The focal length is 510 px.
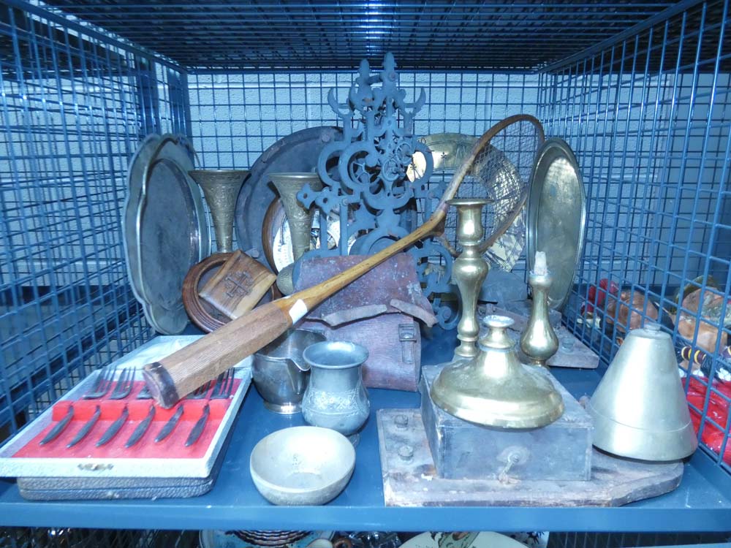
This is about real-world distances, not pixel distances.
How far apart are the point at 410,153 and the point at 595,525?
799 mm

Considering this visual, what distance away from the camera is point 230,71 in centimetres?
154

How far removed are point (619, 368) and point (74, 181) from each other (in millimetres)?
1032

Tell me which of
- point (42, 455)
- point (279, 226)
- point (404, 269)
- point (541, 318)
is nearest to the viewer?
point (42, 455)

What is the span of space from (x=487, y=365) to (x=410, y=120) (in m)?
0.65

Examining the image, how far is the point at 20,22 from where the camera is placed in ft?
2.95

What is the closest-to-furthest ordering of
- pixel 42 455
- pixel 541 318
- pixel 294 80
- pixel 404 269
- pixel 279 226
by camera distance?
pixel 42 455 → pixel 541 318 → pixel 404 269 → pixel 279 226 → pixel 294 80

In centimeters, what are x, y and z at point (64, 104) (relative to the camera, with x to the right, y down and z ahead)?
(-55, -31, 94)

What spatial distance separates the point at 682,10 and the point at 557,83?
60 centimetres

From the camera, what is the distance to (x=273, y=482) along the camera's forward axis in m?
0.75

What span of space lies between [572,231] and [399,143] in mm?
441

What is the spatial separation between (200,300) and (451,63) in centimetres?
98

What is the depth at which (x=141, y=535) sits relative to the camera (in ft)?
4.06

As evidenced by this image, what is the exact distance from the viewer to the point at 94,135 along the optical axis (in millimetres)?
1089

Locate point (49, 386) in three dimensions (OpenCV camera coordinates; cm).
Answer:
(-56, 20, 91)

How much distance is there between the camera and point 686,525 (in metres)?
0.72

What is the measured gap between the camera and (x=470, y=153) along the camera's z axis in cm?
115

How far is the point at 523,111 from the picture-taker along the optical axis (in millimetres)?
1703

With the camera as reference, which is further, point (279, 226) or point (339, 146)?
point (279, 226)

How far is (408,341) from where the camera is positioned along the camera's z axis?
3.36ft

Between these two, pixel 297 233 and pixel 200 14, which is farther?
pixel 297 233

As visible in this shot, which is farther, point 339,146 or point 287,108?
point 287,108

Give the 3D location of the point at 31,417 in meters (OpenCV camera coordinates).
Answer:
(-0.70, 0.30, 1.08)
